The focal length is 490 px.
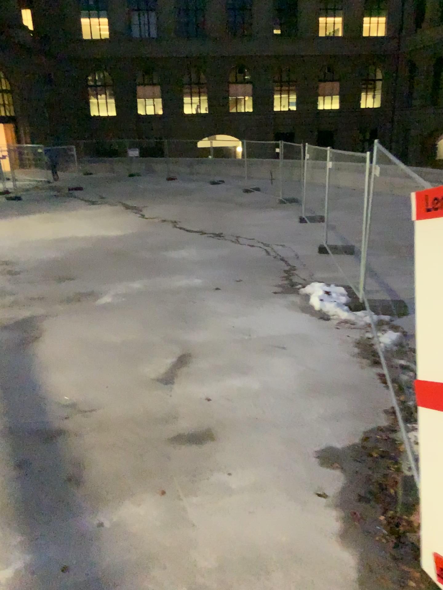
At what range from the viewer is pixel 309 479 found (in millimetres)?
3488

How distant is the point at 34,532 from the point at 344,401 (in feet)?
8.78

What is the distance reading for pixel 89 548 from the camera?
2.97 metres

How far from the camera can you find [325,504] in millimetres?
3258

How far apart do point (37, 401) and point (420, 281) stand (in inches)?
138

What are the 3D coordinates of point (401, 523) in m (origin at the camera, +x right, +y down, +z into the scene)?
(1.13, 1.46, 3.06)

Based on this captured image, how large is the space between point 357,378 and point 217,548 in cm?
236

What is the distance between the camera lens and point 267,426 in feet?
13.4

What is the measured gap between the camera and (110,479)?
11.6ft

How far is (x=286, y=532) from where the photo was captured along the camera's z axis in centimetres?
305

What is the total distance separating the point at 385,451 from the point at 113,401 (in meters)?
2.37

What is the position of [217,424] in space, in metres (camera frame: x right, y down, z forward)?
(-0.03, 1.14, 4.14)

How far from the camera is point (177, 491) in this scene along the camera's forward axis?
11.2 feet

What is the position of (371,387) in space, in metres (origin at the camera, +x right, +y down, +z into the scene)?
(1.42, 0.93, 4.61)

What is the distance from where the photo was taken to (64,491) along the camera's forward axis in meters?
3.43

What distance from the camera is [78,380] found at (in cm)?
488
